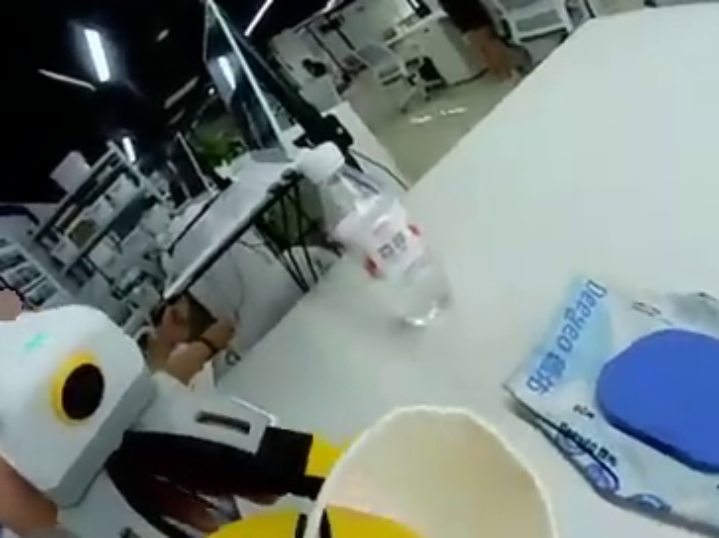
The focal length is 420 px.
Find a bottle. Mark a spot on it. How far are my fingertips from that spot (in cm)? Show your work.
Where the fingertips would meet: at (333, 494), depth ≈ 12.8 cm
Bottle: at (367, 220), depth ≈ 30.3 cm
Forward = object depth - fingertip depth = 30.3 - 12.8 = 17.5 cm
Right of the fingertips ≈ 4.0 cm
Down from the fingertips ≈ -13.2 cm
Distance = √(forward² + right² + down²) = √(17.5² + 4.0² + (-13.2)²) = 22.3 cm
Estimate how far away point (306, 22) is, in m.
4.304
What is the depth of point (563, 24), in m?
1.683
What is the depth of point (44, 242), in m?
4.117
